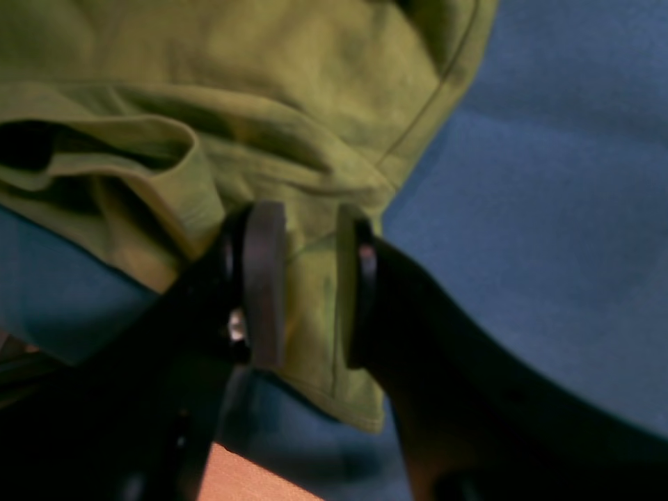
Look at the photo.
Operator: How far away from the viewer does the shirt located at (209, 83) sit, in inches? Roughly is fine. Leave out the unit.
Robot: 5
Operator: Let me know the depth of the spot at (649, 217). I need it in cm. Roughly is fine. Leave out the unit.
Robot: 14
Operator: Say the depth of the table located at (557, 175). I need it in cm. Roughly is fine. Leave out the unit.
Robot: 14
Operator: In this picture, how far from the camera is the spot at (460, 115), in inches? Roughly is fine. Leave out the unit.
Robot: 6
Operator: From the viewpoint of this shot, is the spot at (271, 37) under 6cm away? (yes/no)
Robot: no
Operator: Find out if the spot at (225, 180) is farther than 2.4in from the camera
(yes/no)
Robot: yes
